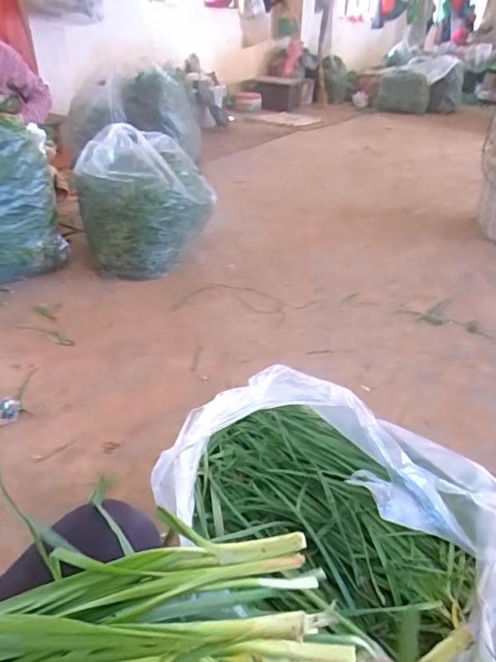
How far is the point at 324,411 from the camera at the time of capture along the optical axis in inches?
35.42

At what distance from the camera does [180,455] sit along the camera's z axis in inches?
26.54

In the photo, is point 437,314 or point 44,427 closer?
point 44,427

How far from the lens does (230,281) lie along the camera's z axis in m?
1.811

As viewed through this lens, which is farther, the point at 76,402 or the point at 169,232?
the point at 169,232

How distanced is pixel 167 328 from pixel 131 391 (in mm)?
323

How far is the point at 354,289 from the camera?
71.25 inches

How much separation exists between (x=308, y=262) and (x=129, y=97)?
1.401 m

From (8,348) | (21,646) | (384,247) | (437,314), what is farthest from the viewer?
(384,247)

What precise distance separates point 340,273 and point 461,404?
79.0 centimetres

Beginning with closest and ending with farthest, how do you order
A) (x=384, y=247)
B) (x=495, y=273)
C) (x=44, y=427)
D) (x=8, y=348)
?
(x=44, y=427), (x=8, y=348), (x=495, y=273), (x=384, y=247)

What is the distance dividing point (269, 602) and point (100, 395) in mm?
1003

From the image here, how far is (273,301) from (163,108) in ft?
5.118

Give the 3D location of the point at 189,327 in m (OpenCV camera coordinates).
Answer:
(-0.186, -0.011, 1.544)

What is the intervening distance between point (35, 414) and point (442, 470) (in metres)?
0.932

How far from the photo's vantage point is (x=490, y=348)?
1.489m

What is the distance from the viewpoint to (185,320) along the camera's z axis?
5.212 feet

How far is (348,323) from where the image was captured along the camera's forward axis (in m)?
1.617

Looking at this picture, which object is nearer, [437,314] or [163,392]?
[163,392]

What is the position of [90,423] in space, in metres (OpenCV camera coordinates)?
(-0.382, 0.225, 1.179)

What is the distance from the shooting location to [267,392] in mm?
684

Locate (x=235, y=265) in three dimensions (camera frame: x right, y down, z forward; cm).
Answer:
(-4.8, -25.6, 189.7)

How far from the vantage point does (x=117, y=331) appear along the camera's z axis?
5.050 feet
